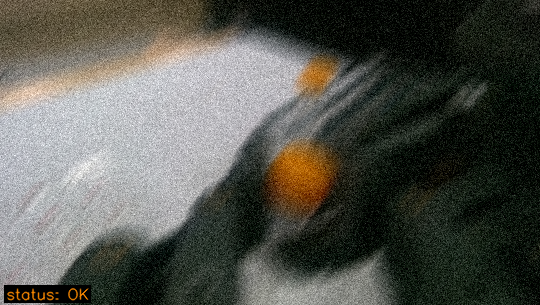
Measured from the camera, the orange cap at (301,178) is 0.09 m away.
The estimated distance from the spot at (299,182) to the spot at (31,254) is 0.14 m.
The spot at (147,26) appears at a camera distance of 1.53 m.
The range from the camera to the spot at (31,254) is 0.13 m.
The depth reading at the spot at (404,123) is 0.13 m.
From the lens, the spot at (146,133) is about 0.33 m away.
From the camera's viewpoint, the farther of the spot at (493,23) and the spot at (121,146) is the spot at (121,146).
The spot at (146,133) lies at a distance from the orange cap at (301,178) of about 0.29 m.
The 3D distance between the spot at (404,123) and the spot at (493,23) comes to 0.05 m.
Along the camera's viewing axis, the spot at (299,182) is 0.09 m out.
